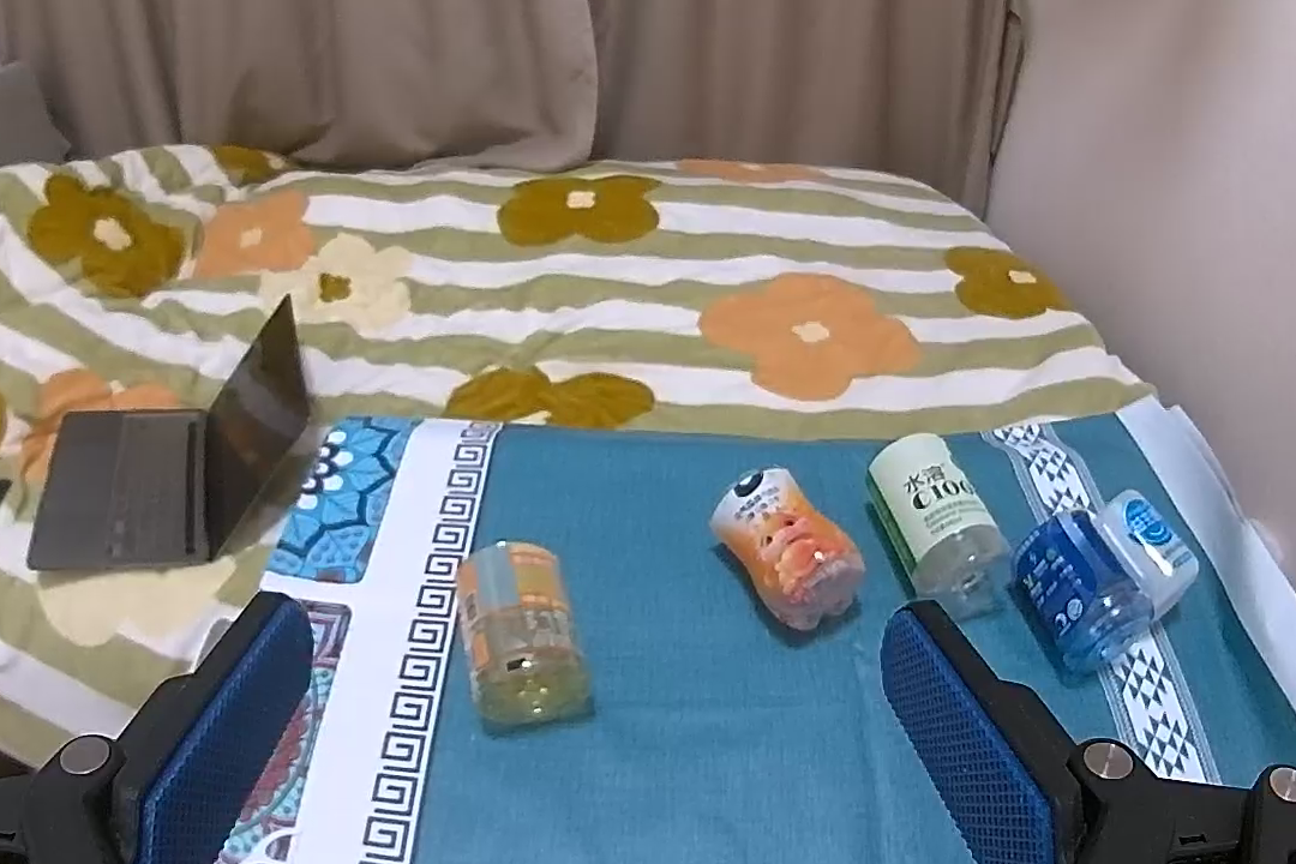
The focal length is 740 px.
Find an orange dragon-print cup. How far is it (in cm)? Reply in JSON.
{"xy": [802, 564], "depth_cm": 37.4}
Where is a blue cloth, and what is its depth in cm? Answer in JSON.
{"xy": [736, 857], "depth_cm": 29.8}
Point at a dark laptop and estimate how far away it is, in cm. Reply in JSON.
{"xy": [142, 489], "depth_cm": 72.2}
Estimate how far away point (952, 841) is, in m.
0.292
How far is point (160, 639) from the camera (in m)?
0.597
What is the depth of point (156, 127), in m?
1.317
